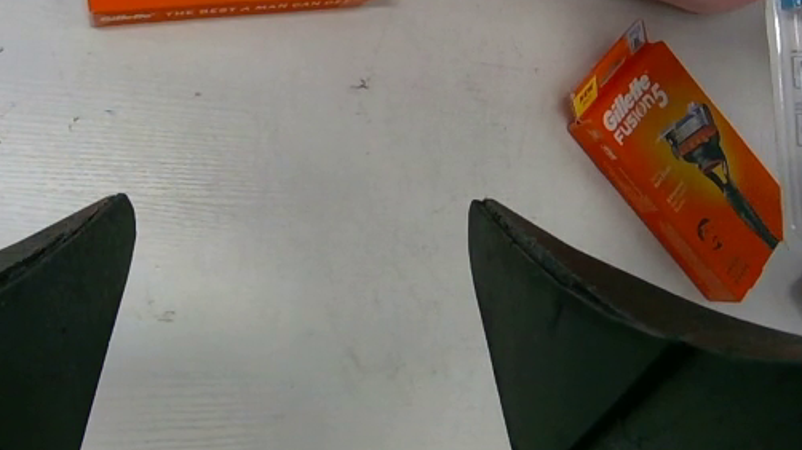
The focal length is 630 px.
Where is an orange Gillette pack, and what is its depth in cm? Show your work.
Location: (649, 125)
Opposite edges: (598, 64), (762, 266)
Size in the image = √((762 - 598)² + (266 - 64)²) = 260 px
True size ≈ 19.2 cm
Depth = focal length × true size / size in the image = 630 × 19.2 / 260 = 46.5 cm
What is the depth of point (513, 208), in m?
0.43
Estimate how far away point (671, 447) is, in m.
0.06
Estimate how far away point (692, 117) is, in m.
0.46
